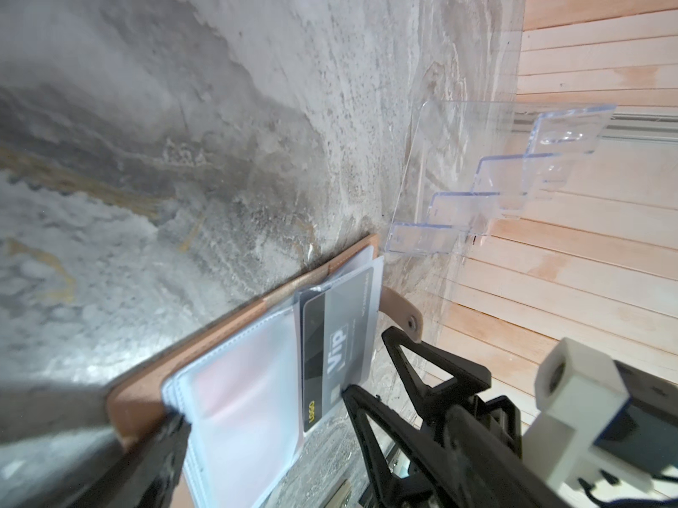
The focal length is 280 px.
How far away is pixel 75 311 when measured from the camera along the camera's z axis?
2.40 inches

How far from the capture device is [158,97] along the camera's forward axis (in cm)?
6.5

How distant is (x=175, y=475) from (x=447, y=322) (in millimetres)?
808

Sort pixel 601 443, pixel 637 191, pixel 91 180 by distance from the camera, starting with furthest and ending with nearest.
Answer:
pixel 637 191 > pixel 601 443 > pixel 91 180

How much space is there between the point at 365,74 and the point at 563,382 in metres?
0.16

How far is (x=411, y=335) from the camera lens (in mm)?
186

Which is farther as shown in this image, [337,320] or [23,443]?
[337,320]

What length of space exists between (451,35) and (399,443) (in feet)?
0.85

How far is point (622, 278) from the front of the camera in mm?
661

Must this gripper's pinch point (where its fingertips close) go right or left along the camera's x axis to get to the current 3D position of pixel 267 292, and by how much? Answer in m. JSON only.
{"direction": "left", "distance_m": 0.022}

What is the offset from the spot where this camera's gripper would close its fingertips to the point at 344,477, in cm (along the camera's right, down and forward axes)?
(1.3, 18.0, 22.0)

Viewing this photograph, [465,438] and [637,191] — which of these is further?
[637,191]

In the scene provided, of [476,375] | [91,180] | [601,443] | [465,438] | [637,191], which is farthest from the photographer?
[637,191]

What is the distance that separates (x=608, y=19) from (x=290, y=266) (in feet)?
2.01

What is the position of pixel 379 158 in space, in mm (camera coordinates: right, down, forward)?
(23, -52, 171)

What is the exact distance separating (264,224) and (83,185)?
56mm

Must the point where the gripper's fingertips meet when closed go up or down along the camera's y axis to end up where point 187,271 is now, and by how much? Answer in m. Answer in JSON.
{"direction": "up", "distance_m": 0.047}

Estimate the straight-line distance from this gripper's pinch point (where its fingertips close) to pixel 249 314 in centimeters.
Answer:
4.4

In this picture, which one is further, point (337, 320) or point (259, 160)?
point (337, 320)

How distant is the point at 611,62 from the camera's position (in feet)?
1.73

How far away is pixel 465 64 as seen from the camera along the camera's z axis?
25.7cm

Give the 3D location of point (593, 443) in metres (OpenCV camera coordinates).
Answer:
(0.108, 0.076, 0.129)

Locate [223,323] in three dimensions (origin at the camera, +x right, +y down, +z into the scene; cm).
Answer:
(-4.3, 2.4, 10.1)

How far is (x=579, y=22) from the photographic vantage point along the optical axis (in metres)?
0.47

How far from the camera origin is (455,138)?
29.9 cm

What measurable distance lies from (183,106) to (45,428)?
8.1 cm

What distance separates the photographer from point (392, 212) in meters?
0.21
